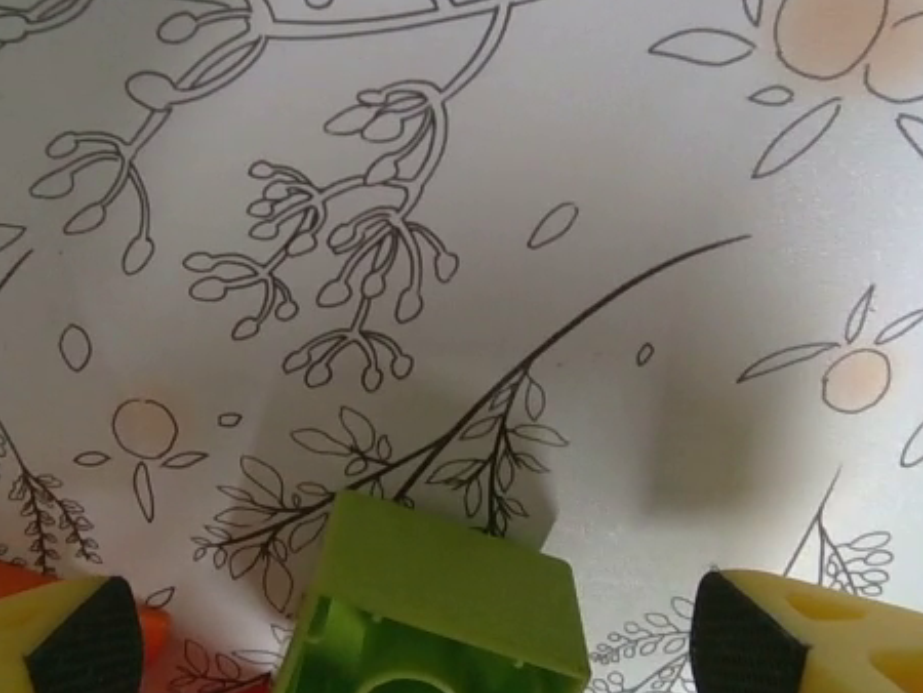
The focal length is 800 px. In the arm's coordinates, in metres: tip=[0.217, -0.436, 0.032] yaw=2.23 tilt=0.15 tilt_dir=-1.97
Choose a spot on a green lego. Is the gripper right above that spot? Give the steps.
Green lego: pixel (429, 685)
Where the gripper would land: (414, 611)
Offset right in the picture ≈ 0.002 m
Offset up in the picture ≈ -0.009 m
Picture right, in the arm's axes = (cos(yaw), sin(yaw)) = (cos(2.23), sin(2.23)) = (-0.612, 0.790)
Picture up, in the arm's axes = (-sin(yaw), cos(yaw)) = (-0.790, -0.612)
Move = offset right × picture right + offset up × picture up = 0.002 × (-0.612, 0.790) + (-0.009) × (-0.790, -0.612) = (0.006, 0.007) m
New position = tip + move = (0.217, -0.436) + (0.006, 0.007) = (0.223, -0.429) m
Distance to move = √(0.006² + 0.007²) = 0.009 m
Lined up (within 0.02 m)? 0.009 < 0.02, so yes
